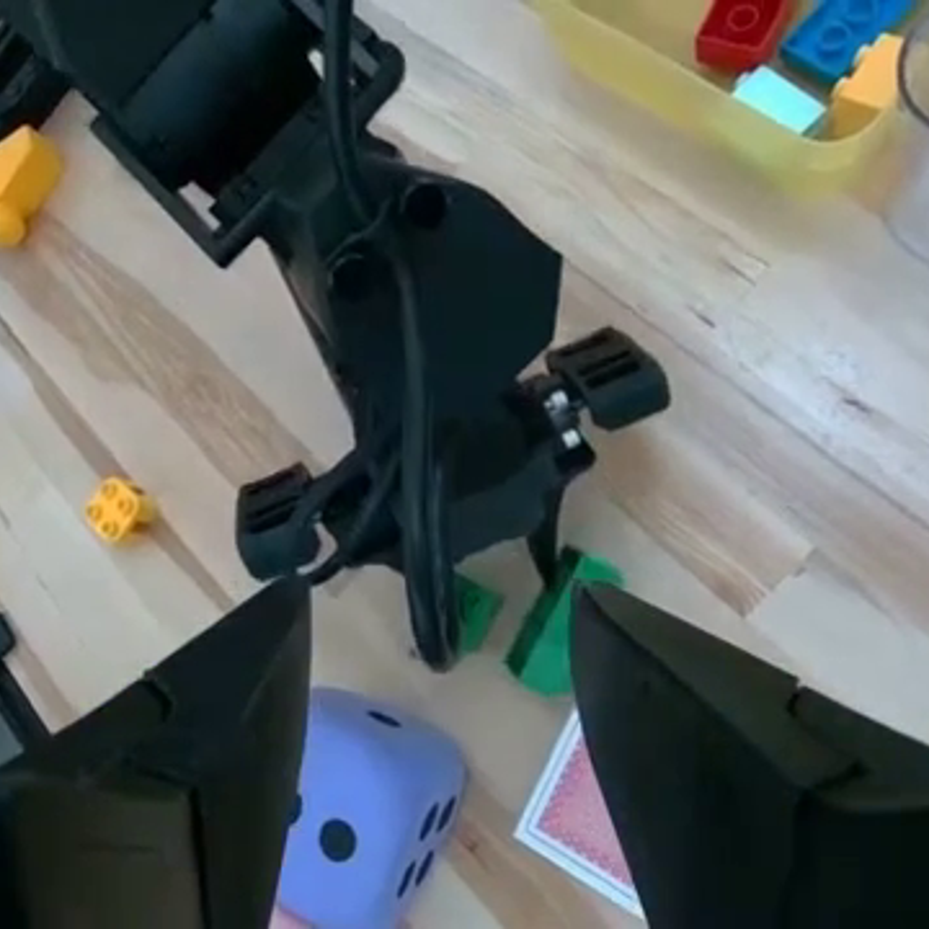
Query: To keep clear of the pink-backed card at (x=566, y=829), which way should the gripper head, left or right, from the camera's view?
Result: left
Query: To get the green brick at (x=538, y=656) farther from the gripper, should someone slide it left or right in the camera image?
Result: right
